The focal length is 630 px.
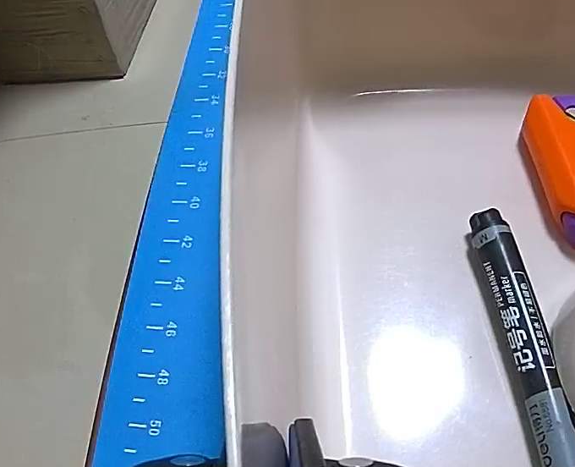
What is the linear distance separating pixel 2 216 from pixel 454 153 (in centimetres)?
77.6

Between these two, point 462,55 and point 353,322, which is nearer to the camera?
point 353,322

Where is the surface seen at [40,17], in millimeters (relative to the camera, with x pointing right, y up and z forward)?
(-384, 345, 900)

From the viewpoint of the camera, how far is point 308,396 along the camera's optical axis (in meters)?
0.212

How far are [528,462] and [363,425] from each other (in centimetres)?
6.1

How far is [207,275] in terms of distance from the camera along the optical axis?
255 millimetres

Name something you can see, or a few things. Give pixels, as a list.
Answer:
- bin (241, 238)

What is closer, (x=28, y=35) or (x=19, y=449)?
(x=19, y=449)

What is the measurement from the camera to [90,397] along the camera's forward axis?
0.717 meters

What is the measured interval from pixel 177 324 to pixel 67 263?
0.629 metres

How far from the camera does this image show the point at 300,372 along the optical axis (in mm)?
211

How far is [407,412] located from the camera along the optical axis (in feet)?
0.709

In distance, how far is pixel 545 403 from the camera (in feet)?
0.662

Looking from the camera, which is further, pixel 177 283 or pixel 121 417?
pixel 177 283

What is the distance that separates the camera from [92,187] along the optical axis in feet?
2.905

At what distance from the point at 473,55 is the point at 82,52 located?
826 millimetres

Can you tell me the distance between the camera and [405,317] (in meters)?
0.237

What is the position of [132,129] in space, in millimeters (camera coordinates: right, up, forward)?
(-236, 162, 941)
